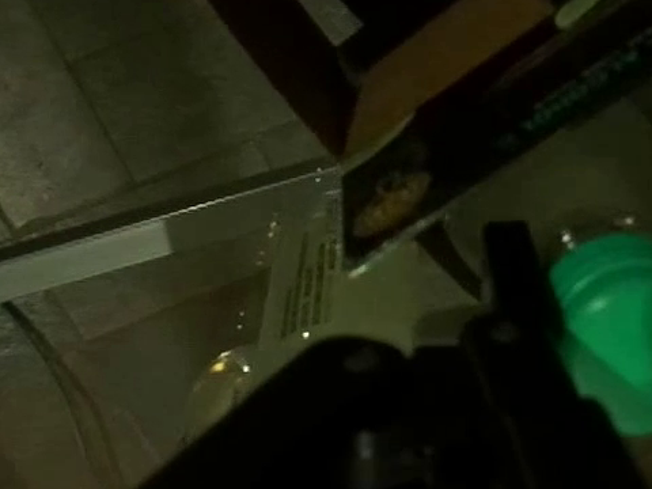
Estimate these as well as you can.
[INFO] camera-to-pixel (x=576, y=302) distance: 134 millimeters
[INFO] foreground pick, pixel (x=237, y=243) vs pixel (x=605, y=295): Pixel (x=605, y=295)
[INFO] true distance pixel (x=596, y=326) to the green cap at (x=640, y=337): 6 millimeters
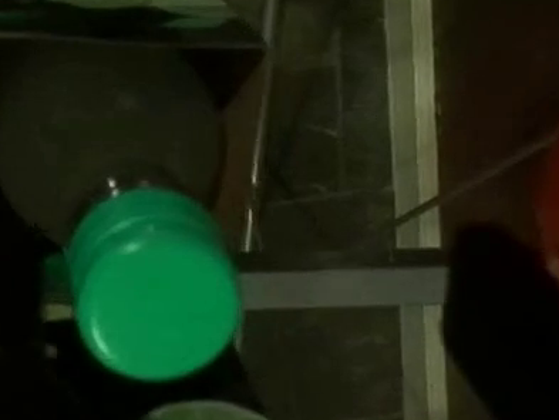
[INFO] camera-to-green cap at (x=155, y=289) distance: 159 millimeters
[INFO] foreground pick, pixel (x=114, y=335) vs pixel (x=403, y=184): Pixel (x=114, y=335)
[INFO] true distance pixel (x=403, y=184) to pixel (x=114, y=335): 1119 millimeters
